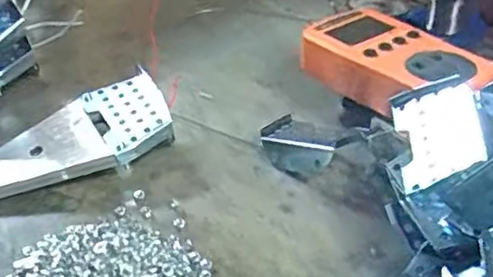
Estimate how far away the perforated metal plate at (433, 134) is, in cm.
34.0
